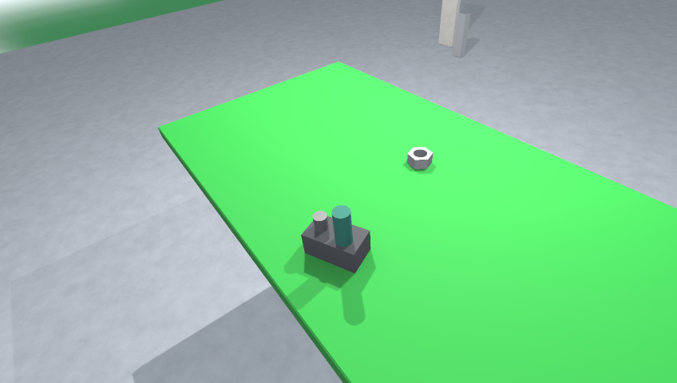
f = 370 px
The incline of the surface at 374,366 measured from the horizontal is 0°.
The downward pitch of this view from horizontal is 40°.
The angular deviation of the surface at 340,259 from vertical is 0°.
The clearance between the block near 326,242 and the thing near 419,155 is 20 centimetres.
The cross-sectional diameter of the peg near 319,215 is 2 centimetres.
